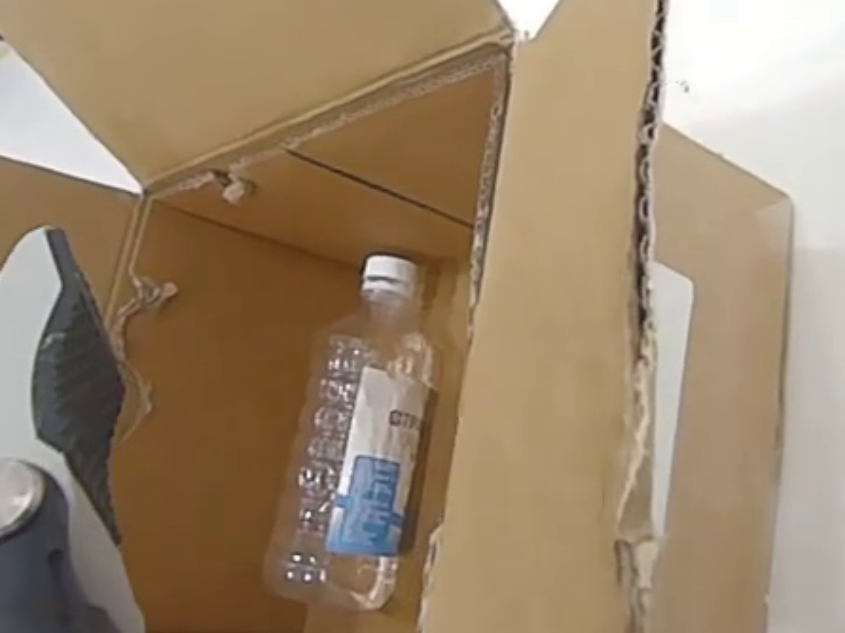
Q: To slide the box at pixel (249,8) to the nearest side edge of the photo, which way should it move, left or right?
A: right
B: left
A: B
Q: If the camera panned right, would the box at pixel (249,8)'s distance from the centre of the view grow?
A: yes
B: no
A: A
